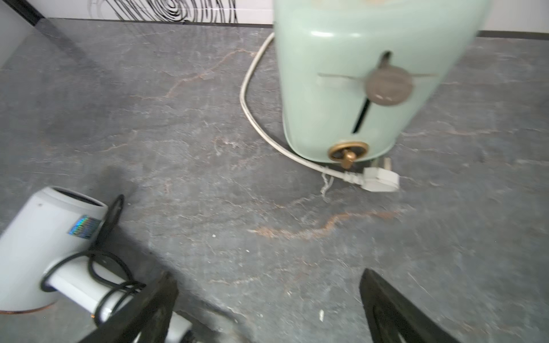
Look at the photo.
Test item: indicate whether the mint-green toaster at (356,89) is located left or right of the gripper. Right.
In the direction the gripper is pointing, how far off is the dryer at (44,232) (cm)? Approximately 9.0 centimetres.
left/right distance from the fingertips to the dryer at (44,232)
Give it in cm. Left 23.8 centimetres.
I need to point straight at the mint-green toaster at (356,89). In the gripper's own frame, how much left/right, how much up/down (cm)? Right 5.7 centimetres / up 7.6 centimetres.
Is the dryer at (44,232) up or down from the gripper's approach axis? Down.
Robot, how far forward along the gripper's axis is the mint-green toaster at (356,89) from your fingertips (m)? Approximately 0.075 metres.
